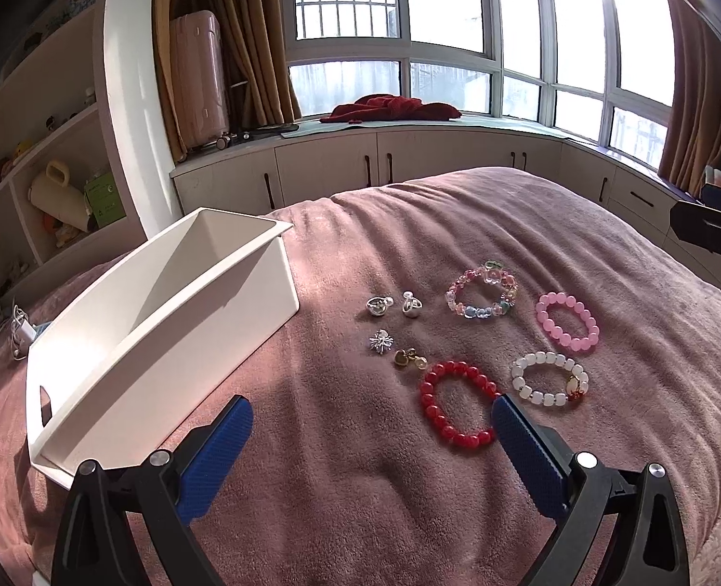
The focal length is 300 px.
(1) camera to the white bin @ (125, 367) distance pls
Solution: 15.2 centimetres
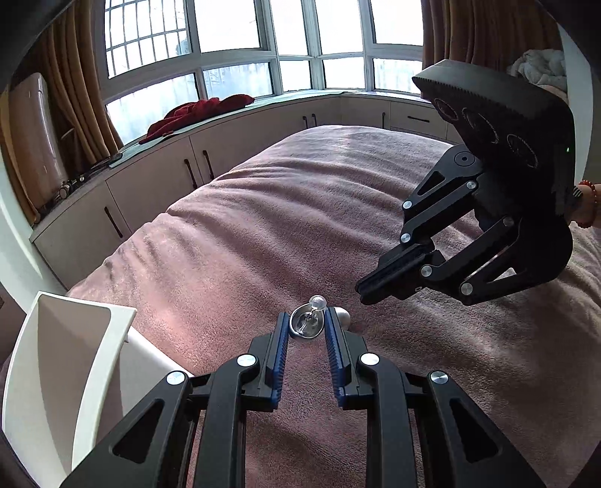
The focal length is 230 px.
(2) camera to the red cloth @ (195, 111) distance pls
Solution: 82.6 centimetres
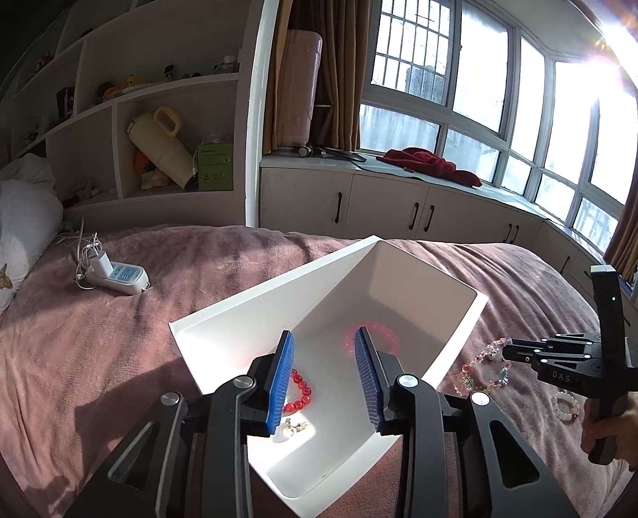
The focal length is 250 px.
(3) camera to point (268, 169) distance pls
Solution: 83.9 centimetres
